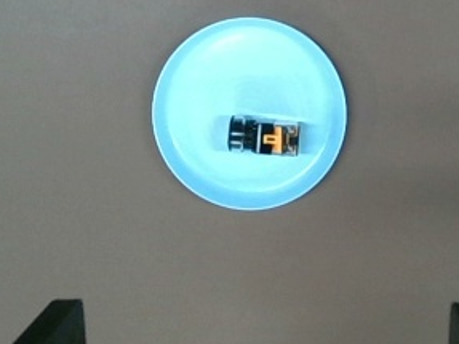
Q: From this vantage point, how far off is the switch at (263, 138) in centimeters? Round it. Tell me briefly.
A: I'd estimate 58 cm.
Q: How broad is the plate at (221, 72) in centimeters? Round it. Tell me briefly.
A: roughly 19 cm
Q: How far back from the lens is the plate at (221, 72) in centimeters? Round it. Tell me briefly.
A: 60 cm, roughly.
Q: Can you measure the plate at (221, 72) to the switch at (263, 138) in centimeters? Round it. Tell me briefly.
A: Roughly 8 cm.
